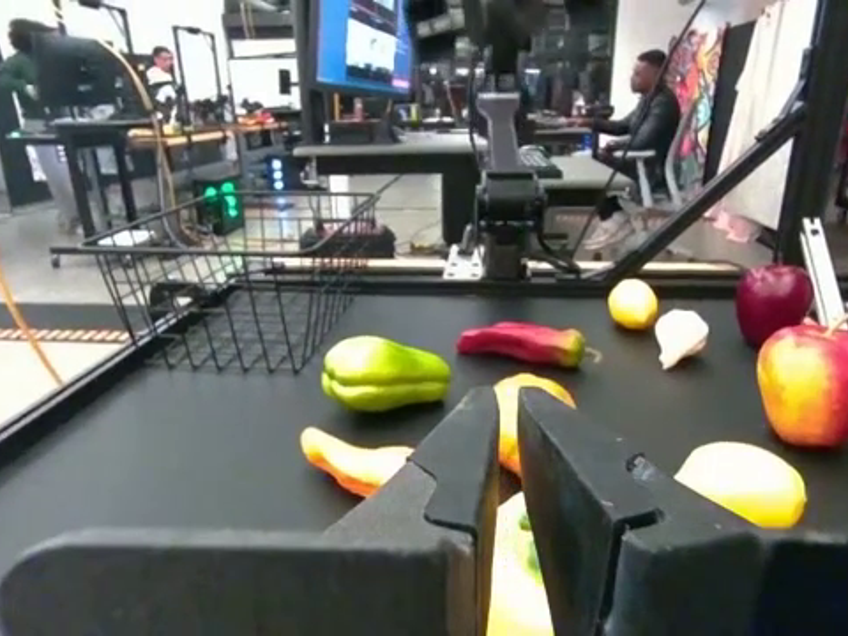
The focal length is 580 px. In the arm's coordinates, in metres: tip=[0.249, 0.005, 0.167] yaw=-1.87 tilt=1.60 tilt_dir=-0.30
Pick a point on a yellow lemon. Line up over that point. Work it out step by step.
Yellow lemon: pixel (735, 474)
Going straight down, the gripper lands: below the picture
Offset right in the picture ≈ 0.143 m
Offset up in the picture ≈ 0.175 m
Picture right, in the arm's axes = (cos(yaw), sin(yaw)) = (cos(-1.87), sin(-1.87)) = (-0.295, -0.956)
Picture up, in the arm's axes = (-sin(yaw), cos(yaw)) = (0.956, -0.295)
Move = offset right · picture right + offset up · picture up = 0.143 · (-0.295, -0.956) + 0.175 · (0.956, -0.295) = (0.125, -0.188) m
Target = tip + move = (0.249, 0.005) + (0.125, -0.188) = (0.374, -0.183) m
Length of the move = √(0.125² + (-0.188)²) = 0.226 m
Lined up before moving (within 0.02 m)? 0.226 ≥ 0.02, so no
